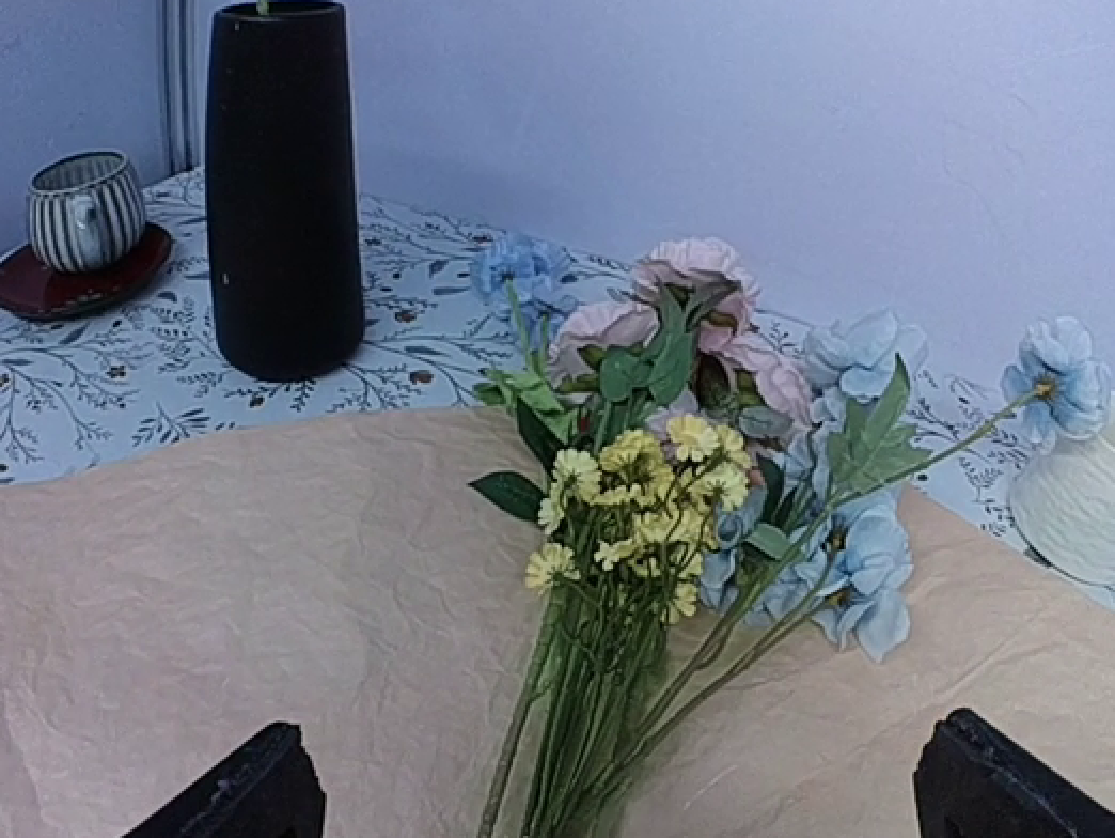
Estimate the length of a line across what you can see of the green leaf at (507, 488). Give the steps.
Real size ≈ 2.7 cm
Edge pixels: (488, 474), (536, 510)
Size in pixels = √((536 − 488)² + (510 − 474)²) = 60 px
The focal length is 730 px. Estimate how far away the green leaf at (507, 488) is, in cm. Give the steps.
Distance from the camera = focal length × real size ÷ size in pixels = 730 × 2.7 ÷ 60 = 32.9 cm
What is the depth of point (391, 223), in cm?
61.4
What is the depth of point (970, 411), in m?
0.504
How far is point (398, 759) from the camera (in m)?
0.236
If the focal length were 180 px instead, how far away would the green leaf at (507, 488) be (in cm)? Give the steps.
Distance from the camera = focal length × real size ÷ size in pixels = 180 × 2.7 ÷ 60 = 8.1 cm
